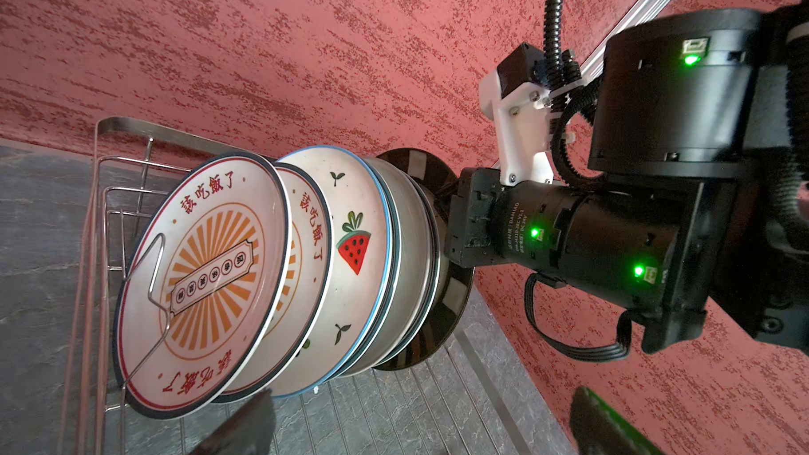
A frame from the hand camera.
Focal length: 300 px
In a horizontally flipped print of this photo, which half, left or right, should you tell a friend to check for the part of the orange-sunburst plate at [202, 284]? Right
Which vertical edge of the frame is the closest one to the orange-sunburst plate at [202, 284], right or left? Left
